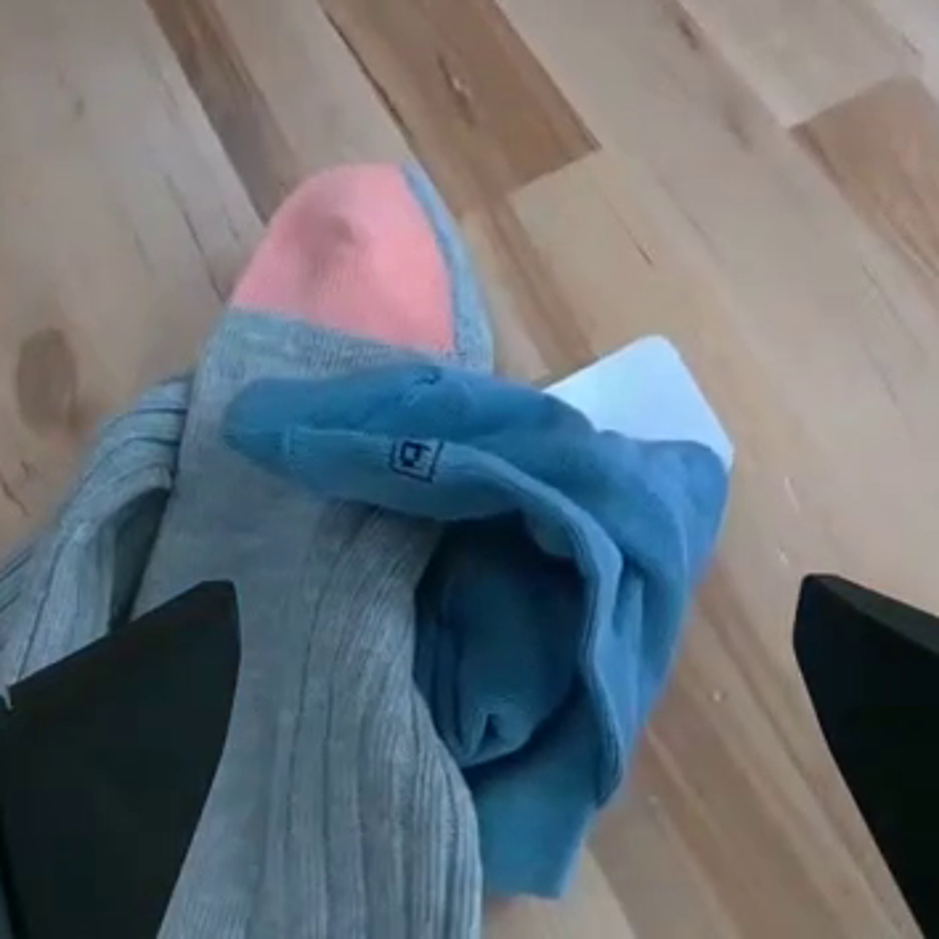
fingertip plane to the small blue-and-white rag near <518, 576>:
44 mm
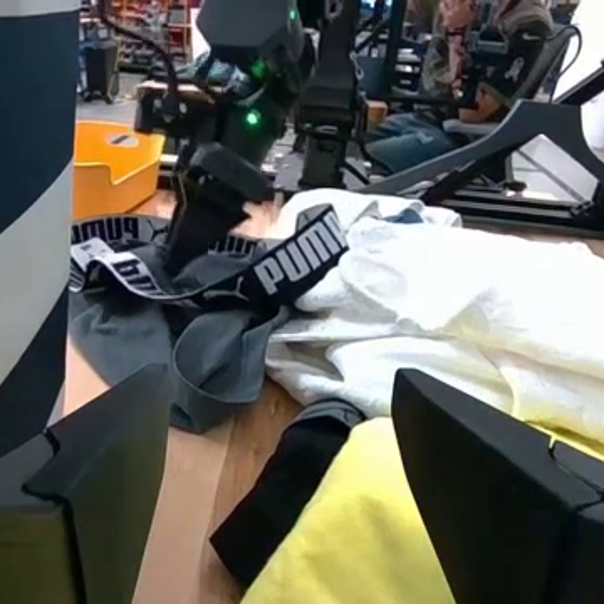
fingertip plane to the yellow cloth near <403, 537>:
64 mm
